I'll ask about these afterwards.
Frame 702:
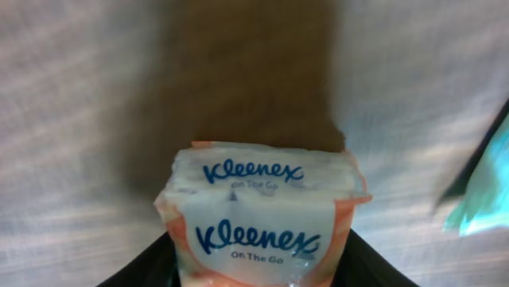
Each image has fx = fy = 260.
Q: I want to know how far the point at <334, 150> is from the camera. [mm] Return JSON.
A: {"value_mm": 82}
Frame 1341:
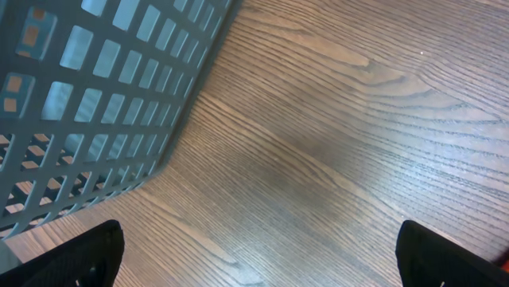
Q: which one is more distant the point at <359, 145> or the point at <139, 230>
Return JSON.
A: {"value": "point at <139, 230>"}
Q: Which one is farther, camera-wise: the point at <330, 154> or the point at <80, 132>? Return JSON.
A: {"value": "point at <330, 154>"}
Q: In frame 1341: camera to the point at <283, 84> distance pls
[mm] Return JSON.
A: {"value_mm": 309}
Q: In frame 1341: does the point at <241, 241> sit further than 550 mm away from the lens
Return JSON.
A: {"value": false}
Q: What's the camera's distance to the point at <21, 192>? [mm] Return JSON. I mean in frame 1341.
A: {"value_mm": 176}
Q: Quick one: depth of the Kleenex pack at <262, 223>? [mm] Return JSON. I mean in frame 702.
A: {"value_mm": 65}
